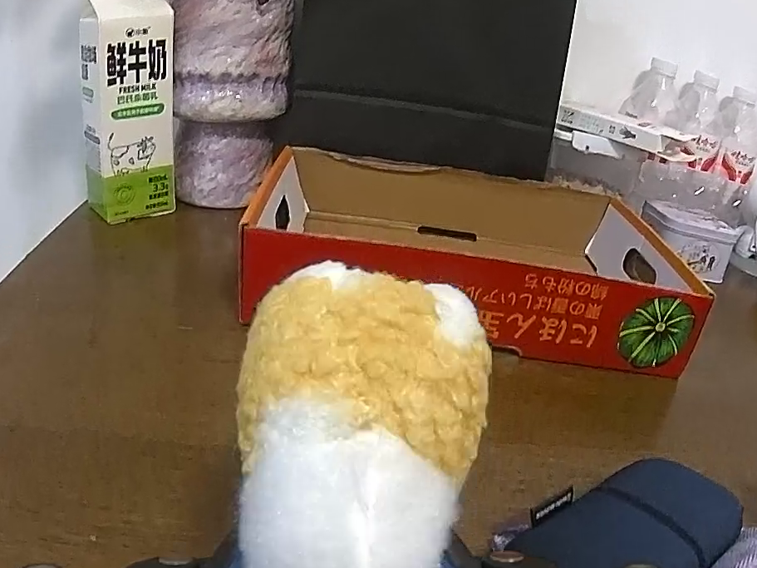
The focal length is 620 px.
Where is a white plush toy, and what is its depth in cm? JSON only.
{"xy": [366, 373], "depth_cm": 12.2}
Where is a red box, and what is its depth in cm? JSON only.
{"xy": [564, 275], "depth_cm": 37.1}
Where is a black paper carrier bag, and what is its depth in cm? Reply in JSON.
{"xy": [435, 24], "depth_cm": 49.9}
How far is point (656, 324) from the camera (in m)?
0.388
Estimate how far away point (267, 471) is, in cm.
11.9
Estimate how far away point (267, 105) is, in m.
0.543
